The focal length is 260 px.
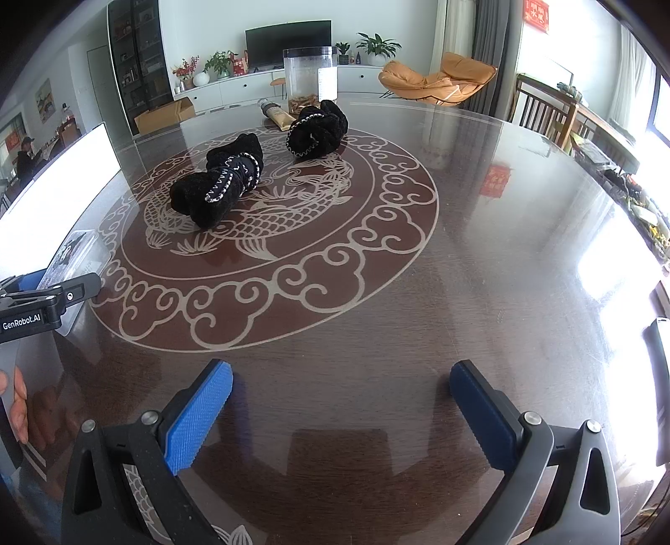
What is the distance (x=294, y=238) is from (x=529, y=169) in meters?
0.329

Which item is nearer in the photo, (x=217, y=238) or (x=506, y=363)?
(x=506, y=363)

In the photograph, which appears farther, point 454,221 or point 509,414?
point 454,221

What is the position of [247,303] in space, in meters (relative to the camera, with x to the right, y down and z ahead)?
(-0.049, 0.009, 0.132)

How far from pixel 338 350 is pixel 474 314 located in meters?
0.076

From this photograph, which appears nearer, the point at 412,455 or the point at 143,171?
the point at 412,455

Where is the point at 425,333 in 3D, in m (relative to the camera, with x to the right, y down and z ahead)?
(0.042, 0.023, 0.121)

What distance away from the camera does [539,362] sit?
0.108m

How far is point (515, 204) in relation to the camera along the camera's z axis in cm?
19.5

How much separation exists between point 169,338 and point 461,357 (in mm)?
153

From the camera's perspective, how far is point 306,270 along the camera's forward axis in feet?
0.475

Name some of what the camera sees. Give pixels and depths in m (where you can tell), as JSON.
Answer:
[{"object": "black lid", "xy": [307, 52]}, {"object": "tube", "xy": [278, 112], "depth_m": 0.304}]

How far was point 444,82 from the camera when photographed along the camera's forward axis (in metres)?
1.131

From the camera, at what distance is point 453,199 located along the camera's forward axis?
19.1cm

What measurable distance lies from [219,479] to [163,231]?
0.182m

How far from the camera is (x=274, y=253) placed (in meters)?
0.153

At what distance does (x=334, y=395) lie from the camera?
105 millimetres

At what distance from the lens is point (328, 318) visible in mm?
127
